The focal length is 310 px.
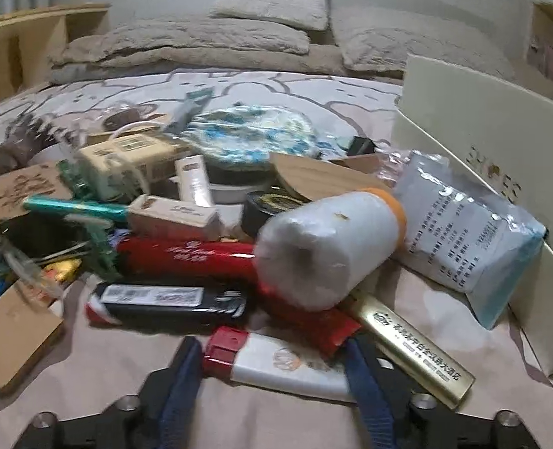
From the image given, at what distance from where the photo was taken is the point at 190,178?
202 mm

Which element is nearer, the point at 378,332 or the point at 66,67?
the point at 378,332

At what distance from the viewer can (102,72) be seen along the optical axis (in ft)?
2.496

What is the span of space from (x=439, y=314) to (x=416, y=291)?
20 mm

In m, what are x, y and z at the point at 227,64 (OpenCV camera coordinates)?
(-0.135, -0.456, 0.776)

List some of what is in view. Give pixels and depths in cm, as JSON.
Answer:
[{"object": "red cap", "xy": [225, 351], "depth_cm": 11.3}]

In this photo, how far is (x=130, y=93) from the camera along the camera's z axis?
1.909 ft

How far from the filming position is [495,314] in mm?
130

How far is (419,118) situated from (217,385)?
0.955 ft

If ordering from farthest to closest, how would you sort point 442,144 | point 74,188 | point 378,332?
point 442,144
point 74,188
point 378,332

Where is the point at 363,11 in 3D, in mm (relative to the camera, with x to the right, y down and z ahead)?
(311, -792, 892)

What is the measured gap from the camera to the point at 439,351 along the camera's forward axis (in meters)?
0.110

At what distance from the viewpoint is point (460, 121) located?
204 millimetres

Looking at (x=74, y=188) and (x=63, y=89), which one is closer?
(x=74, y=188)

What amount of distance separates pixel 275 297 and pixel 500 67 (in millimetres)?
1168

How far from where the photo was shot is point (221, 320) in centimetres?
13.1

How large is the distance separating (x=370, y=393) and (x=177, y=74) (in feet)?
2.770

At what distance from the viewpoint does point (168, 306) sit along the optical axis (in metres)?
0.130
